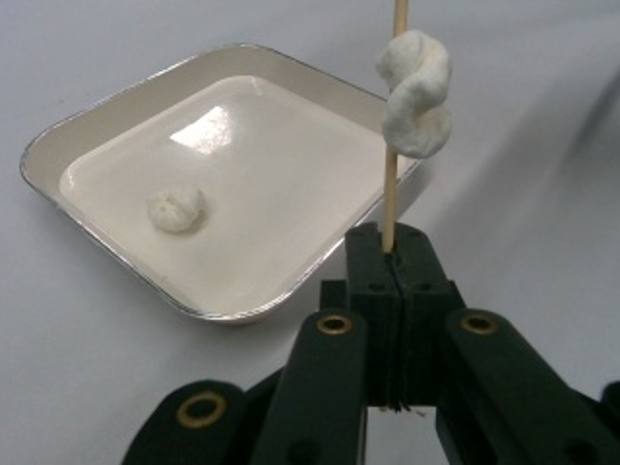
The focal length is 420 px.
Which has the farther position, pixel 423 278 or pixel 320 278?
pixel 320 278

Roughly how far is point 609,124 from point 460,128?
94 mm

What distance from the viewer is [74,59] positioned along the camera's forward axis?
0.937 ft

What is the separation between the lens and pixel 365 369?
6.1 cm

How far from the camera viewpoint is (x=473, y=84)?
27.0 centimetres

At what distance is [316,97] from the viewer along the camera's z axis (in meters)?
0.25

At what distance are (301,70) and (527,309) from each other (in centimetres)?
17.8

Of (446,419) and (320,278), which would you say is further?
(320,278)

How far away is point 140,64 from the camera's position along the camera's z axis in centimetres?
28.2

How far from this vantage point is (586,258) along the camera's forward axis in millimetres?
180

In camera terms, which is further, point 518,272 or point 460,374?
point 518,272

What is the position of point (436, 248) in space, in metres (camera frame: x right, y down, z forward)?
(0.057, 0.007, 0.185)

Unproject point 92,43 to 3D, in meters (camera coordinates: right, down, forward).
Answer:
(-0.149, -0.130, 0.299)

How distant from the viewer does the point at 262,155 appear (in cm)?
22.1

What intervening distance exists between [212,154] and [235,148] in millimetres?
12

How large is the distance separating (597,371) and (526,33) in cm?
27.2

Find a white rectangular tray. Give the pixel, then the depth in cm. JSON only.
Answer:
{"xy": [74, 146], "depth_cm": 21.6}

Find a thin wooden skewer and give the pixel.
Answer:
(390,185)

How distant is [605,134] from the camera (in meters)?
0.24
